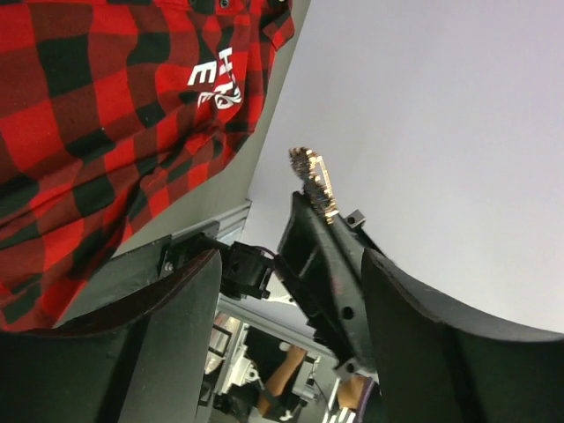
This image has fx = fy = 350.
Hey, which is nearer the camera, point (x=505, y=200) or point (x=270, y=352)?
Point (x=505, y=200)
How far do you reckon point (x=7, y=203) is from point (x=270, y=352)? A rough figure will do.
Approx. 1.45 metres
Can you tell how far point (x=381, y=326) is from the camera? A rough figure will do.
Approx. 0.11 metres
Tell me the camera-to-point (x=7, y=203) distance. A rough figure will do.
Approx. 0.23 metres
